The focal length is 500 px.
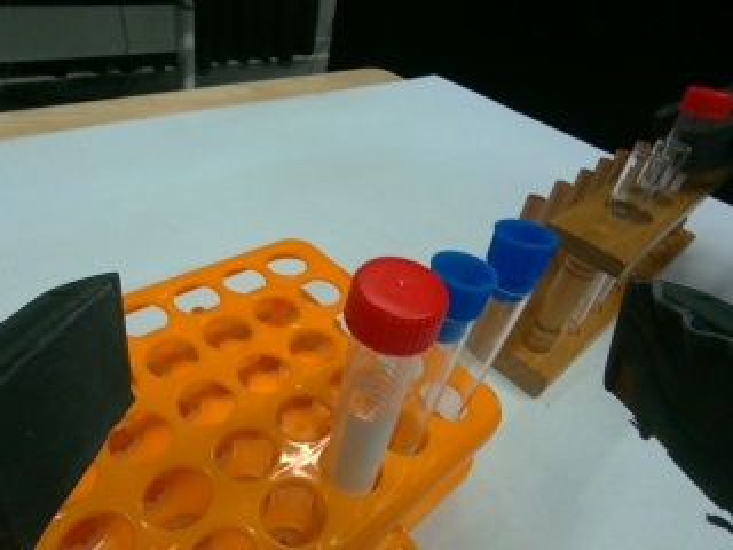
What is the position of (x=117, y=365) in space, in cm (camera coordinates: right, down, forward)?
(-4.3, 1.6, 8.1)

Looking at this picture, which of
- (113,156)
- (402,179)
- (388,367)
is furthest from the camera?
(402,179)

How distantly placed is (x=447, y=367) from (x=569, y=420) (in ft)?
0.462

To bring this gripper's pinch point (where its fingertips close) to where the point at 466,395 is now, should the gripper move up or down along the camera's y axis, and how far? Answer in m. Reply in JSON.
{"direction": "down", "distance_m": 0.032}

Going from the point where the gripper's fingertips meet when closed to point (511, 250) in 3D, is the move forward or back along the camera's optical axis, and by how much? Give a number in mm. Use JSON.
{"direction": "forward", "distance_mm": 18}

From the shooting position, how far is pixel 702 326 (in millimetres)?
71

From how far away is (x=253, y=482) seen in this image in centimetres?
13.8

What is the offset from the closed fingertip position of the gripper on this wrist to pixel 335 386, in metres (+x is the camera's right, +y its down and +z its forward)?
(-0.011, 0.033, 0.064)

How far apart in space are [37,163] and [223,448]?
0.287 metres

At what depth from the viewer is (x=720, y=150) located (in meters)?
0.256

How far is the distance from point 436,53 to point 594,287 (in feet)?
3.904

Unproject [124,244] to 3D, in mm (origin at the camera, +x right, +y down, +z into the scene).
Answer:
(-141, -18, 277)

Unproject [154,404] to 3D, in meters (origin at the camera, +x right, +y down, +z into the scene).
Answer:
(-0.067, 0.041, 0.150)

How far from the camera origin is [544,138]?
1.829 ft

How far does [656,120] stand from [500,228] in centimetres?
19.6

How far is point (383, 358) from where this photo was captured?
0.345 ft

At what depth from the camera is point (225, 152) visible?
389 millimetres

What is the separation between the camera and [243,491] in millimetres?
135

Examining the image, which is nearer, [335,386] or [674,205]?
[335,386]

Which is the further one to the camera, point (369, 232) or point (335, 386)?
point (369, 232)

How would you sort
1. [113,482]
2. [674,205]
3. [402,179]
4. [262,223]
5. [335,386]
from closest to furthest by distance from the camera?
[113,482], [335,386], [674,205], [262,223], [402,179]

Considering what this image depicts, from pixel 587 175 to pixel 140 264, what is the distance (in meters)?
0.262

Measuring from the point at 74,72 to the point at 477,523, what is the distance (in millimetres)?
2234

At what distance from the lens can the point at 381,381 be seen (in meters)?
0.111

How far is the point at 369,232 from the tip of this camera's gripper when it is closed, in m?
0.230

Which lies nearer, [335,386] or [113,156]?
[335,386]

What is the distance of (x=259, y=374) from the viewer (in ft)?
0.573
